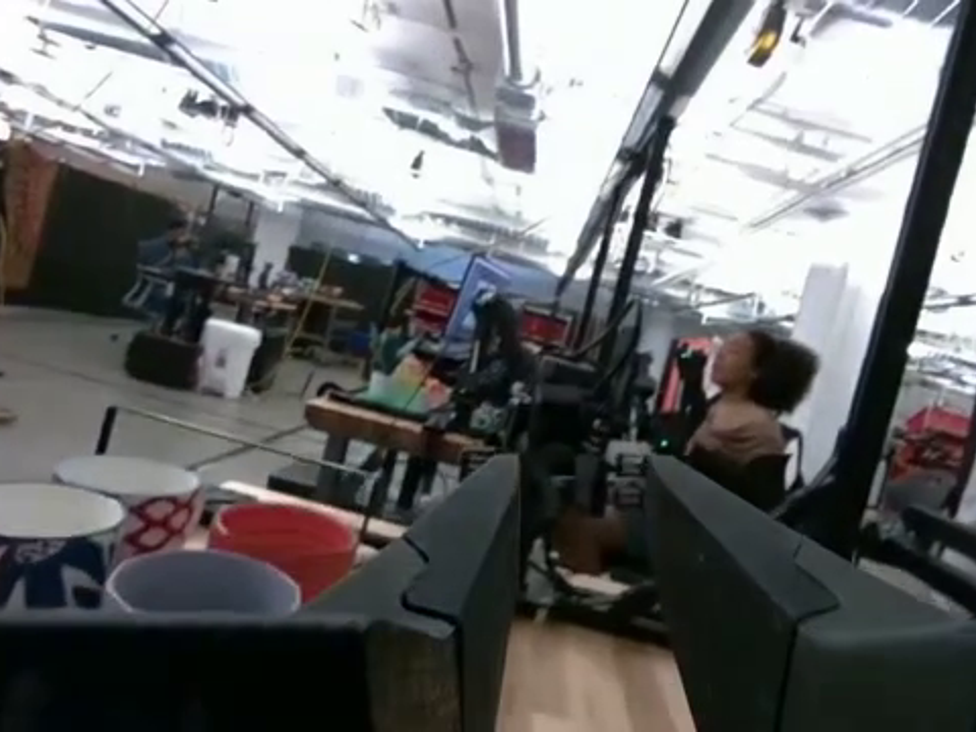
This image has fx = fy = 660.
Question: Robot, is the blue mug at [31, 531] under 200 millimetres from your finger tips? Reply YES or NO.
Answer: NO

